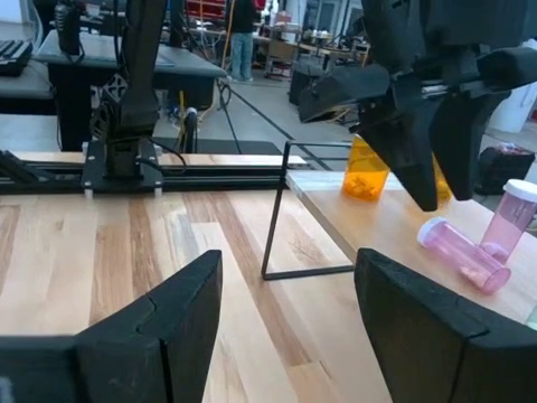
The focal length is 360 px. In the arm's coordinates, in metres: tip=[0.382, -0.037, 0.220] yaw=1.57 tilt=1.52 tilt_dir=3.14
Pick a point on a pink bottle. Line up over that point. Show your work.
Pink bottle: pixel (441, 239)
Going straight down, the gripper lands: below the image
Gap right in the image ≈ 0.143 m
Gap up in the image ≈ 0.159 m
Image right, in the arm's axes = (cos(yaw), sin(yaw)) = (cos(1.57), sin(1.57)) = (0.001, 1.000)
Image up, in the arm's axes = (-sin(yaw), cos(yaw)) = (-1.000, 0.001)
Move = gap right * image right + gap up * image up = 0.143 * (0.001, 1.000) + 0.159 * (-1.000, 0.001) = (-0.159, 0.143) m
Goal = tip + move = (0.382, -0.037) + (-0.159, 0.143) = (0.223, 0.106) m
Length of the move = sqrt((-0.159)^2 + 0.143^2) = 0.214 m
Lined up already (within 0.02 m)? 0.214 >= 0.02, so no
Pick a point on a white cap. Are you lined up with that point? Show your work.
White cap: pixel (523, 189)
Going straight down, the gripper lands: below the image
Gap right in the image ≈ 0.187 m
Gap up in the image ≈ 0.154 m
Image right, in the arm's axes = (cos(yaw), sin(yaw)) = (cos(1.57), sin(1.57)) = (0.001, 1.000)
Image up, in the arm's axes = (-sin(yaw), cos(yaw)) = (-1.000, 0.001)
Move = gap right * image right + gap up * image up = 0.187 * (0.001, 1.000) + 0.154 * (-1.000, 0.001) = (-0.154, 0.187) m
Goal = tip + move = (0.382, -0.037) + (-0.154, 0.187) = (0.228, 0.150) m
Length of the move = sqrt((-0.154)^2 + 0.187^2) = 0.242 m
Lined up (within 0.02 m)? 0.242 >= 0.02, so no
